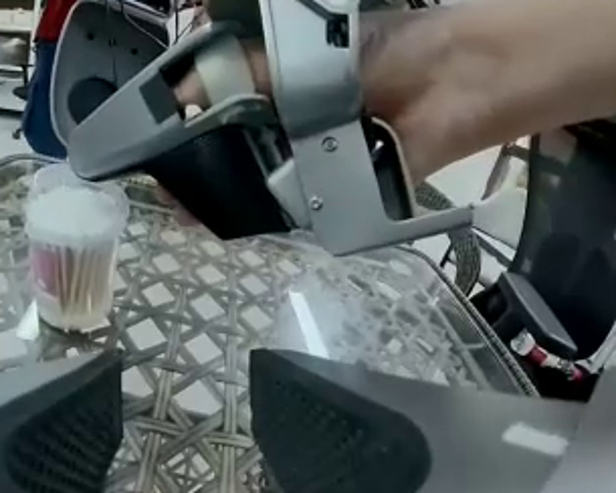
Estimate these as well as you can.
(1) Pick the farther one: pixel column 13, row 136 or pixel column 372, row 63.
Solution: Of pixel column 13, row 136 and pixel column 372, row 63, the one with the larger depth is pixel column 13, row 136.
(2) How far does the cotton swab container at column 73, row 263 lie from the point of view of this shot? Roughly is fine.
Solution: The depth of the cotton swab container at column 73, row 263 is 13 cm.
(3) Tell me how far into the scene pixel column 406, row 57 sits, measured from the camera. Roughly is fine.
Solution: The estimated depth of pixel column 406, row 57 from the camera is 14 cm.
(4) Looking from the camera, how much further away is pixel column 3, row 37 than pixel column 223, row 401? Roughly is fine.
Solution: Relative to pixel column 223, row 401, pixel column 3, row 37 is further back by 134 cm.
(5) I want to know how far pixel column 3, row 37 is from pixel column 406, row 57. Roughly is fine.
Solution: Pixel column 3, row 37 and pixel column 406, row 57 are 378 cm apart.
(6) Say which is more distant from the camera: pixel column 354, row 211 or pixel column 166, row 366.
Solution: Of pixel column 354, row 211 and pixel column 166, row 366, the one farther from the camera is pixel column 166, row 366.
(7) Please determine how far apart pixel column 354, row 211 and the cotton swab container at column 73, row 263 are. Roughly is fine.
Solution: Pixel column 354, row 211 and the cotton swab container at column 73, row 263 are 15 cm apart.
